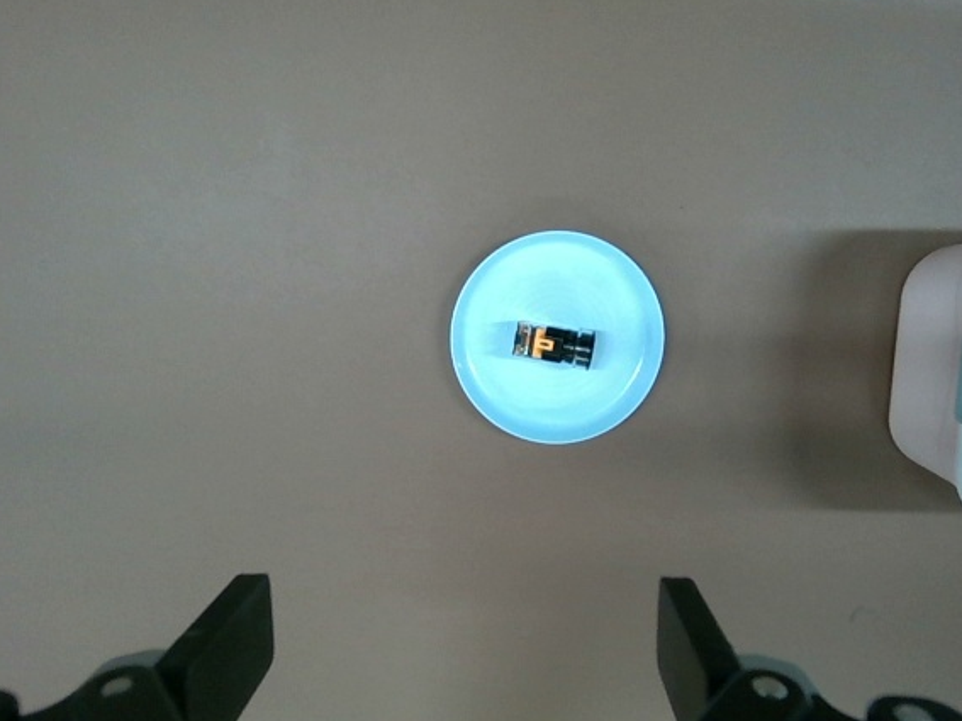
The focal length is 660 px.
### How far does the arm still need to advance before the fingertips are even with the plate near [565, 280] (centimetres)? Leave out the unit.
42.6

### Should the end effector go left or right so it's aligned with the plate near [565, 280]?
right

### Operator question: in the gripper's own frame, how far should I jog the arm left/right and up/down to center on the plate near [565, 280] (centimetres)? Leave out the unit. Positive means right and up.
6.2, 10.0

